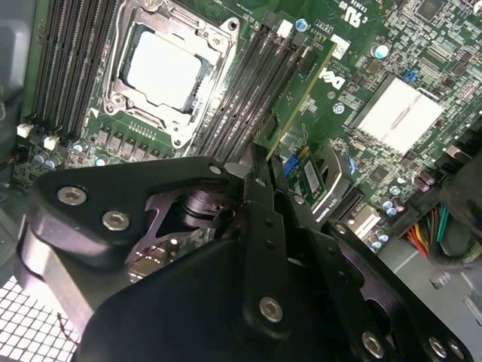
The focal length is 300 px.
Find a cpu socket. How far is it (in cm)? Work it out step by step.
Position in the image: (166, 68)
Edge pixels: (109, 58), (218, 86)
Size in pixels = sqrt((218 - 109)^2 + (86 - 58)^2) = 113 px
True size ≈ 7.8 cm
Depth = focal length * true size / size in pixels = 300 * 7.8 / 113 = 20.7 cm
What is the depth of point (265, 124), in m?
0.210
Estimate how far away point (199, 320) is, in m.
0.062
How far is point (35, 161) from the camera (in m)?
0.254
